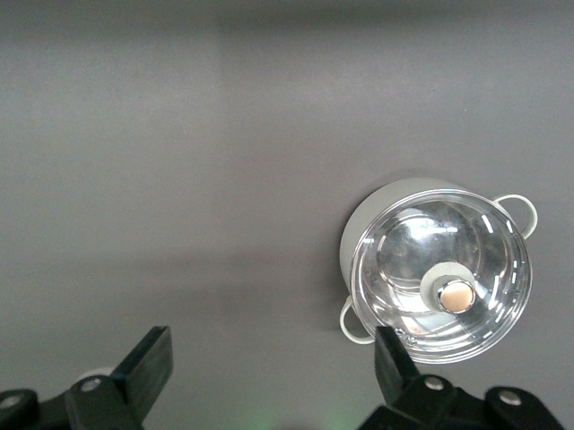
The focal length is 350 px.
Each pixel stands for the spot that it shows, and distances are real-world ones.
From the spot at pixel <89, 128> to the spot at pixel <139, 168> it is 11 centimetres.
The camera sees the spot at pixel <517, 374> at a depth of 64 centimetres.
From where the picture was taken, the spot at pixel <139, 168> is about 59 centimetres away.
